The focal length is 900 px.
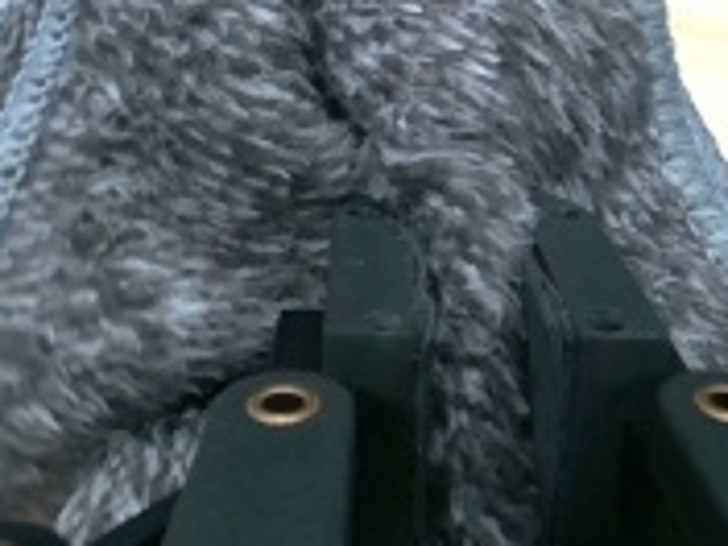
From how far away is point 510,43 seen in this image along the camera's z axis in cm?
11.4

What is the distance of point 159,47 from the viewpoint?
3.88 inches

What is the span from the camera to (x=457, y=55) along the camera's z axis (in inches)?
4.33

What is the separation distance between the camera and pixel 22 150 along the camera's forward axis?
95 millimetres

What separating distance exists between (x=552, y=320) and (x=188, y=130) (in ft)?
0.149

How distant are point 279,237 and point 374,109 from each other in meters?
0.019

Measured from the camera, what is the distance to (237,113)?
0.324 feet

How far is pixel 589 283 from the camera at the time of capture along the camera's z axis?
0.282 ft

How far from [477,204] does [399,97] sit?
1.7 cm

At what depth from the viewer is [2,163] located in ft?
0.312

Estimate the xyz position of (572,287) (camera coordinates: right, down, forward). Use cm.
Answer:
(2.0, 0.1, 8.5)

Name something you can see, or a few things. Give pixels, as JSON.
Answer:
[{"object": "cloth", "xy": [332, 97]}]

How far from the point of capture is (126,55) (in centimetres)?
9.8

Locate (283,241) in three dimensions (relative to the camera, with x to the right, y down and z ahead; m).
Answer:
(-0.009, -0.004, 0.104)

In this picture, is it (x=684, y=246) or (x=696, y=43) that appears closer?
(x=684, y=246)

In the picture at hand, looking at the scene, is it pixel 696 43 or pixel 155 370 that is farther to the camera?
pixel 696 43

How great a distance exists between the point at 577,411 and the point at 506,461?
0.013 metres

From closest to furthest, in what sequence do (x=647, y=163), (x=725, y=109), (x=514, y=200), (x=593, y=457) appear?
1. (x=593, y=457)
2. (x=514, y=200)
3. (x=647, y=163)
4. (x=725, y=109)
